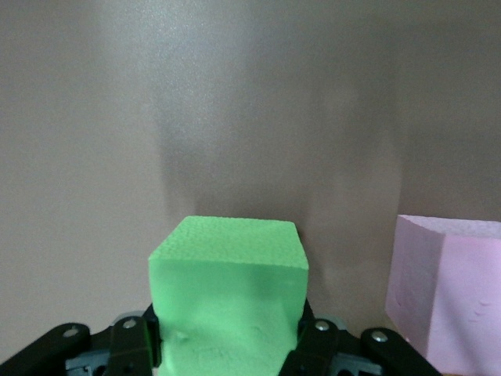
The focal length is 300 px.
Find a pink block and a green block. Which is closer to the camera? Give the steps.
Pink block: at (444, 287), depth: about 13.3 cm
Green block: at (228, 277), depth: about 11.2 cm
Depths: 11.2 < 13.3
Closer to the camera: green block
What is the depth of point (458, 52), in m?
0.174
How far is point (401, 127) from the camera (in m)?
0.180
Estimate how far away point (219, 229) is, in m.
0.150
